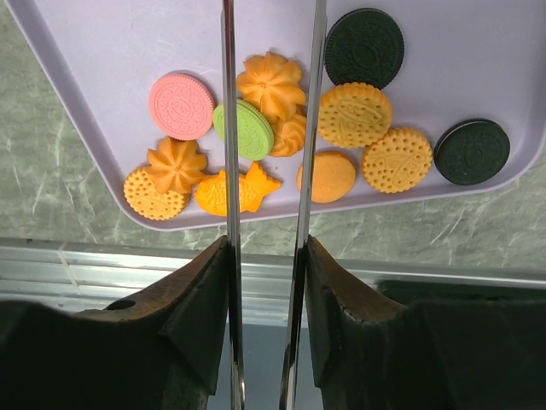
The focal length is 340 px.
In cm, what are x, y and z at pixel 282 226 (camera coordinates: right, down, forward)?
(0.3, 2.0, 28.6)

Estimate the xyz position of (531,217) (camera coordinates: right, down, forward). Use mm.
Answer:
(204, 11, 267)

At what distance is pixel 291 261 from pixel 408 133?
15.2 cm

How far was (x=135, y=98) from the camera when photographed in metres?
0.227

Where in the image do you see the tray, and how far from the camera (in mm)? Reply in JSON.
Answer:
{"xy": [111, 43], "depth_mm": 208}

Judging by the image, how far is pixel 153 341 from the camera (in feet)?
0.194

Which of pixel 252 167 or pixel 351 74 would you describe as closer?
pixel 351 74

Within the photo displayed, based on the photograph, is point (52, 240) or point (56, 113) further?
point (52, 240)

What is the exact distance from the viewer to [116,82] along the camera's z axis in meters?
0.222

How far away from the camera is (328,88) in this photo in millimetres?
213

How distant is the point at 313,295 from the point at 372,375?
5.5 cm

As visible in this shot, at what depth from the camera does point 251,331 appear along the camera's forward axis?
367 mm

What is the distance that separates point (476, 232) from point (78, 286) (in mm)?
381

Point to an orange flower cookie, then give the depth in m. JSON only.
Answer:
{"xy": [271, 85], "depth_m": 0.200}

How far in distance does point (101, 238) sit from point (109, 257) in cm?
2.2

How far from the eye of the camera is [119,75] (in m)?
0.219

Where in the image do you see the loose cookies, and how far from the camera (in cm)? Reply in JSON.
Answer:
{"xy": [354, 115], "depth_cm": 20.5}

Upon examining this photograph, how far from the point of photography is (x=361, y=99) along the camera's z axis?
19.5 cm

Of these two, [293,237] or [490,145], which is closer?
[490,145]

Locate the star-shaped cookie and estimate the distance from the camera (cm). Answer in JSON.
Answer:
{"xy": [177, 166], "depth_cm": 23.4}

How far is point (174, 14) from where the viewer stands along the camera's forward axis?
19.7cm

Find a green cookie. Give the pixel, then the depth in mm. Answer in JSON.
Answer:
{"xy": [252, 130], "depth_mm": 208}
